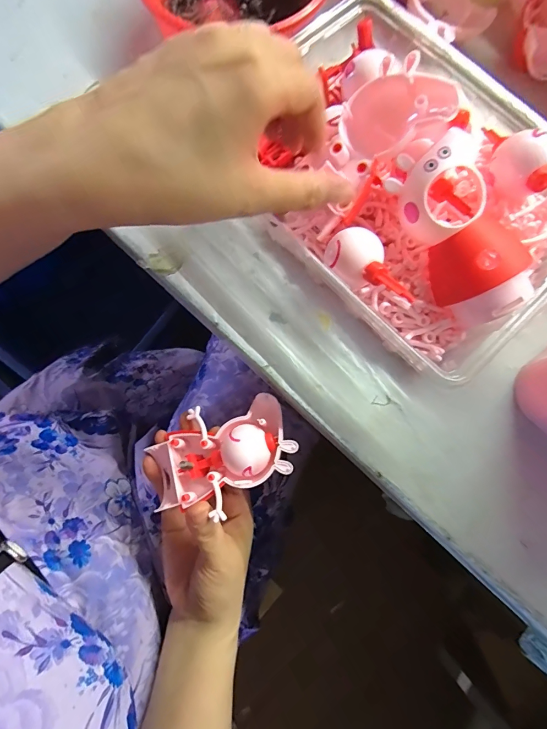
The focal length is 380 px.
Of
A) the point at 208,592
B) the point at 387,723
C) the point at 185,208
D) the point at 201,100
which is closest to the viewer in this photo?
the point at 201,100

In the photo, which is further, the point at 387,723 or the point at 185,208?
the point at 387,723

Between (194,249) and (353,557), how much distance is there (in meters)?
0.864

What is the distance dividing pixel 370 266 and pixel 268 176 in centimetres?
7.3

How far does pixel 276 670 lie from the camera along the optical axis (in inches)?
32.52

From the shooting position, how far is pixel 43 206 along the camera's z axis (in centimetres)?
16.6

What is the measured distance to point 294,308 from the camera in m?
0.253

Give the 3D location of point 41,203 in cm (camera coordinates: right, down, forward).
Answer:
(-10.1, -7.1, 16.5)

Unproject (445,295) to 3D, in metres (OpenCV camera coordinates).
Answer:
(0.100, -0.040, 0.218)

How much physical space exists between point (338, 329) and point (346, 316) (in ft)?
0.033

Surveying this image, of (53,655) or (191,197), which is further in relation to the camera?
(53,655)

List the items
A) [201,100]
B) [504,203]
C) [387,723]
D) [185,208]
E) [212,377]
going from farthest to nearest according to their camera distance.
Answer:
[387,723] > [212,377] > [504,203] > [185,208] > [201,100]

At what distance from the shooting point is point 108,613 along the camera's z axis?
10.97 inches

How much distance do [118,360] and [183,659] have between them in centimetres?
35.0

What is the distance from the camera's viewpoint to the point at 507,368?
0.806 ft

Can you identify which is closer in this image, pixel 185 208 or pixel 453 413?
pixel 185 208

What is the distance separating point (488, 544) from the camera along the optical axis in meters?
0.224

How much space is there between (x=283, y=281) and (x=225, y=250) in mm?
45

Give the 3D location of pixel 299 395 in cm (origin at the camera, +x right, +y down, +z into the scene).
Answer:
(1.6, 2.0, 24.1)

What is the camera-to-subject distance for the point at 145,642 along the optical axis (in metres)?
0.291

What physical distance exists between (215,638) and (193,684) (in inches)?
1.26

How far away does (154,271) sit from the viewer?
0.828ft

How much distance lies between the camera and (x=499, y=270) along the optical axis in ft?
0.655
